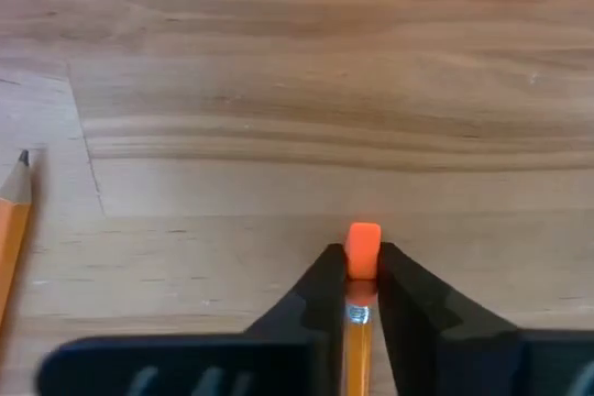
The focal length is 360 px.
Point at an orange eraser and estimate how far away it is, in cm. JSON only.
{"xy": [363, 241], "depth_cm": 9.7}
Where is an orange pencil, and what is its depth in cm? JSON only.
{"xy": [13, 201], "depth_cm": 9.2}
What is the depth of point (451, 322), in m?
0.062
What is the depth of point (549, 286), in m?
0.109
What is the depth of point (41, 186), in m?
0.092
